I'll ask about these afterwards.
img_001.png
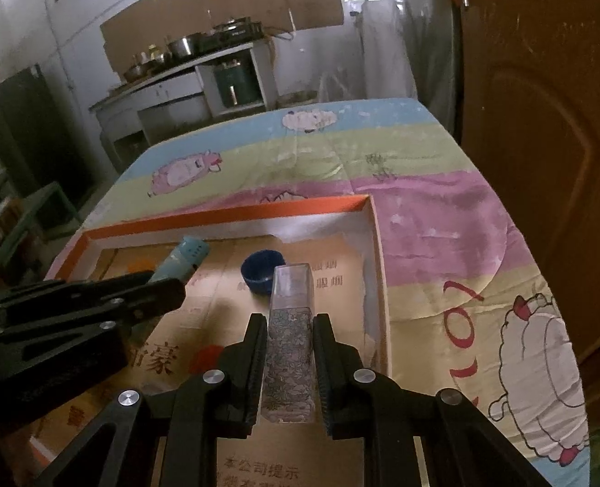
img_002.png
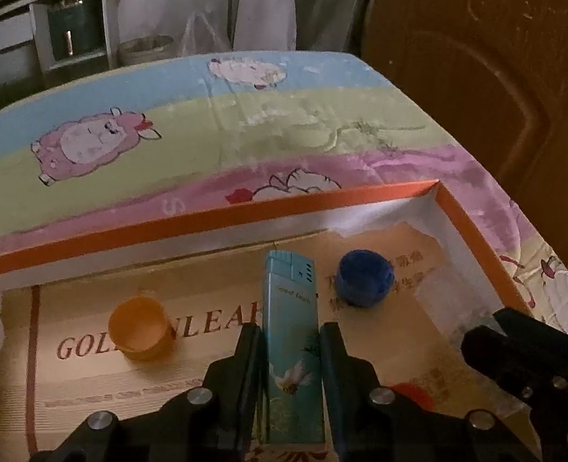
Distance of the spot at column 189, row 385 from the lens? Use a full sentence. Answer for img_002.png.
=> The range from the camera to the spot at column 189, row 385 is 13.2 cm.
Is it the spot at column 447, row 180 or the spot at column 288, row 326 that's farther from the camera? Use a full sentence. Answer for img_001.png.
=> Of the spot at column 447, row 180 and the spot at column 288, row 326, the more remote from the camera is the spot at column 447, row 180.
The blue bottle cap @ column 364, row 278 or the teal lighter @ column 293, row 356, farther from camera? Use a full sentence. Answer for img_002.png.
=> Of the blue bottle cap @ column 364, row 278 and the teal lighter @ column 293, row 356, the more distant from the viewpoint is the blue bottle cap.
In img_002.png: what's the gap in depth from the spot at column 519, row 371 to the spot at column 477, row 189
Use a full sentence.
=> Seen from the camera, the spot at column 477, row 189 lies further off than the spot at column 519, row 371 by about 16.8 cm.
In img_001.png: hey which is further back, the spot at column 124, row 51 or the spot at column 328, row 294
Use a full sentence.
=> From the camera's viewpoint, the farther of the spot at column 124, row 51 and the spot at column 328, row 294 is the spot at column 124, row 51.
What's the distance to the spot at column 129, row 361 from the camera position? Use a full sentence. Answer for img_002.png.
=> The distance between the lens and the spot at column 129, row 361 is 13.6 cm.
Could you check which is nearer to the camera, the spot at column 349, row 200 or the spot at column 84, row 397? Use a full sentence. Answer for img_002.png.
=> In the comparison between the spot at column 349, row 200 and the spot at column 84, row 397, the closer to the camera is the spot at column 84, row 397.
